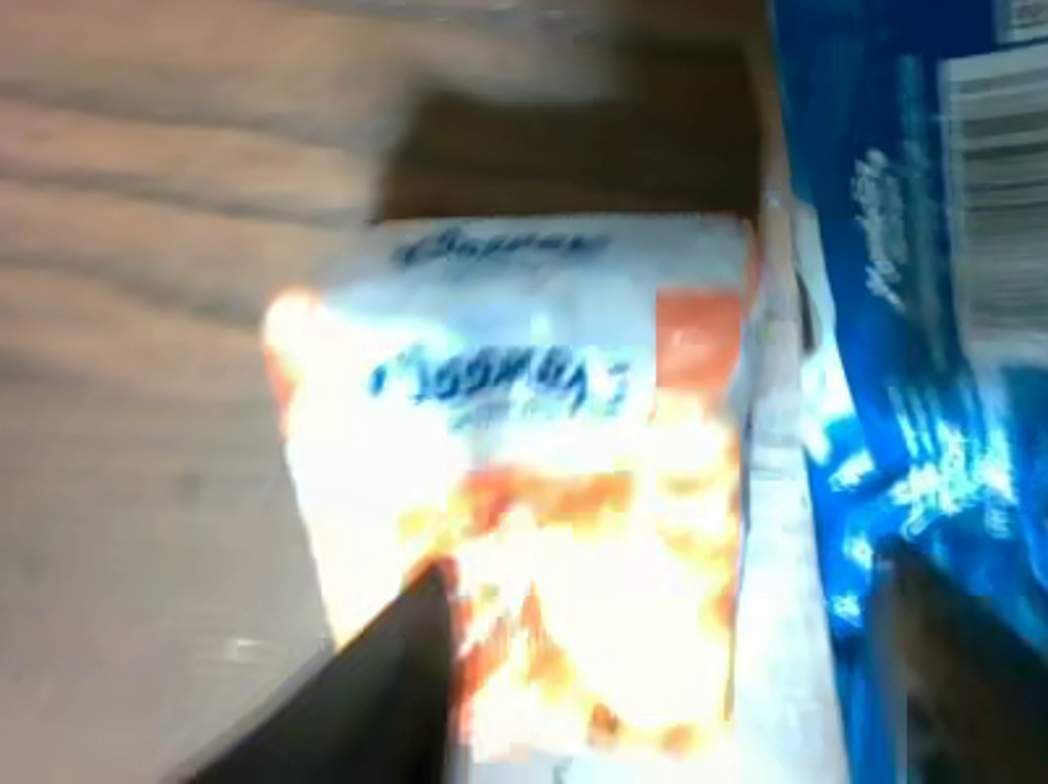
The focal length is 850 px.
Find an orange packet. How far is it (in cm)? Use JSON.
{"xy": [552, 445], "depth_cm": 9.0}
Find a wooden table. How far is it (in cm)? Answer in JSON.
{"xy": [137, 155], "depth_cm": 11.8}
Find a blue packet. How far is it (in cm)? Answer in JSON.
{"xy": [868, 236], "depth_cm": 9.9}
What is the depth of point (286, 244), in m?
0.12
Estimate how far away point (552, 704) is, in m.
0.10
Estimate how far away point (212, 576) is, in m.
0.15
